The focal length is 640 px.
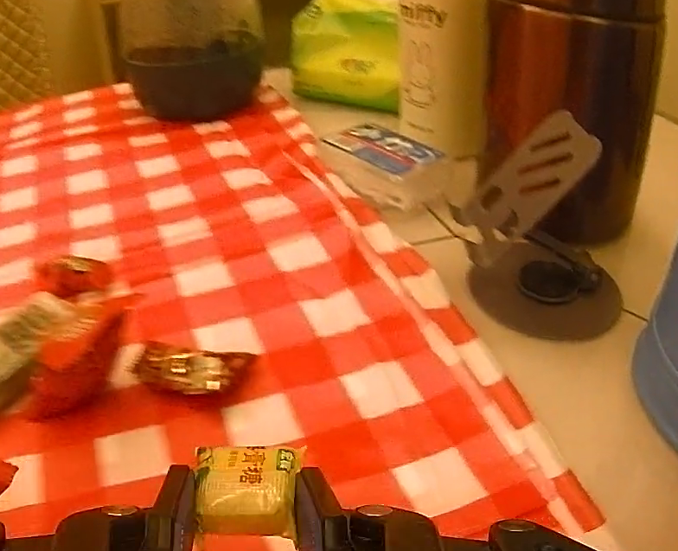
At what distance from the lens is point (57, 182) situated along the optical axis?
1.523ft

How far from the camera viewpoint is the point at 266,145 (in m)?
0.496

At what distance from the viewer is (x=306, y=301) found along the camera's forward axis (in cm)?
33.7

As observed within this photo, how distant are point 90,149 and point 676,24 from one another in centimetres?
94.1

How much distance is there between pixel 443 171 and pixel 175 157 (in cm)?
20.7

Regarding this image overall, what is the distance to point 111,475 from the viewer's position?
243mm

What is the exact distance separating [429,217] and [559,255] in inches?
3.94

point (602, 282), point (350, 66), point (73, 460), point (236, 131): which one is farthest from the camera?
point (350, 66)

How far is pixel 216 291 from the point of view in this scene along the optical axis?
0.344m

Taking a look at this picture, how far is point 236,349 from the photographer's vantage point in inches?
12.11

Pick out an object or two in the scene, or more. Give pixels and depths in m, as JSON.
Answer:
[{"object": "small yellow-green candy", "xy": [246, 487], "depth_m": 0.134}]

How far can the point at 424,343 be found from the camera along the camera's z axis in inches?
12.14

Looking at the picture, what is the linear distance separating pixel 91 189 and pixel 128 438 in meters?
0.254

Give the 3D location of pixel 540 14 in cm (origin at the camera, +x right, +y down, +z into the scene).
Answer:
(11.7, -14.7, 33.3)

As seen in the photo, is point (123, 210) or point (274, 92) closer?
point (123, 210)

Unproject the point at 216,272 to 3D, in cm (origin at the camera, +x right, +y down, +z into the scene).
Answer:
(-6.8, -0.2, 35.8)

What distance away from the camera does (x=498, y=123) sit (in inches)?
15.64

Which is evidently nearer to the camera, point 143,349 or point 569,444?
point 569,444
